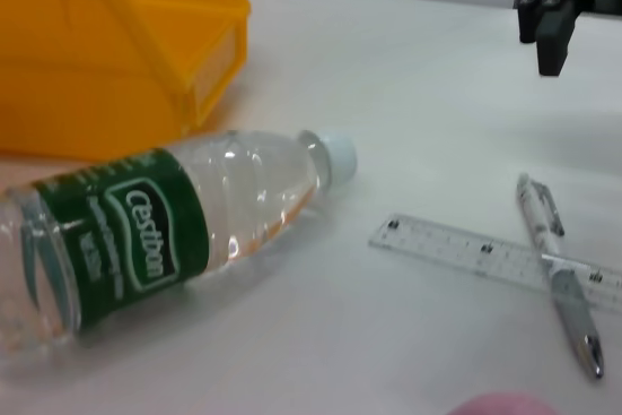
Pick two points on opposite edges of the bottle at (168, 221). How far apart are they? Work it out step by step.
Real size ≈ 5.5 cm
Edges: (149, 151), (185, 280)
Size in the image = √((185 − 149)² + (280 − 151)²) = 134 px
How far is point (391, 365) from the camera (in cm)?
27.5
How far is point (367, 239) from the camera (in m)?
0.349
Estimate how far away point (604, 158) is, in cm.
44.2
